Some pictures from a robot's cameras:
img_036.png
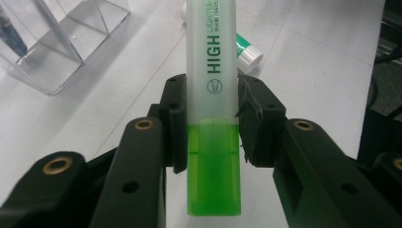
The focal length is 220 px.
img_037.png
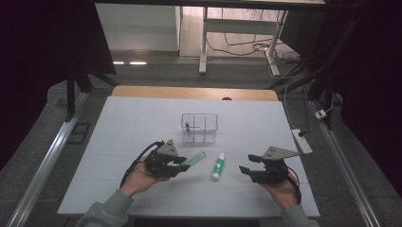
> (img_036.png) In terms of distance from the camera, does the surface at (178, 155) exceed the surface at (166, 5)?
No.
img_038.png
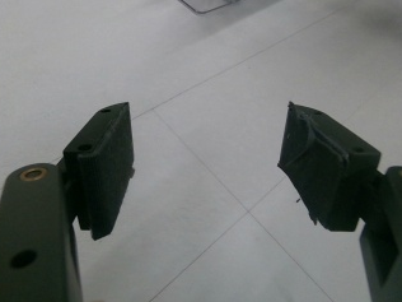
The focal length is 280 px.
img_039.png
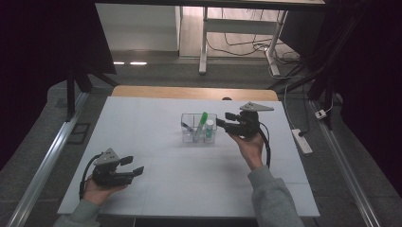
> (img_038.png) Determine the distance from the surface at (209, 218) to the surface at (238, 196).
Roughly 23 mm.
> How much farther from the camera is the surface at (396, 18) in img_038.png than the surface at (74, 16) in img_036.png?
98 mm.
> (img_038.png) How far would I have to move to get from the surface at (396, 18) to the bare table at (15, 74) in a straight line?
Roughly 395 mm.
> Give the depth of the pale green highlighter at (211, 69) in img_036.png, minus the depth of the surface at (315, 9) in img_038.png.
-213 mm.
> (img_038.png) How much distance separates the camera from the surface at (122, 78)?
Roughly 199 mm.
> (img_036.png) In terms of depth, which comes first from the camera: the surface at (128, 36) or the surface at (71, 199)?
The surface at (71, 199).
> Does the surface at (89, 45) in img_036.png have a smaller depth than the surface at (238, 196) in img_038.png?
No.
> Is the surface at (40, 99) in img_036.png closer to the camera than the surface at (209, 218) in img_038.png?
No.
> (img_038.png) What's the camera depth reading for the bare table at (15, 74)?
Roughly 183 mm.
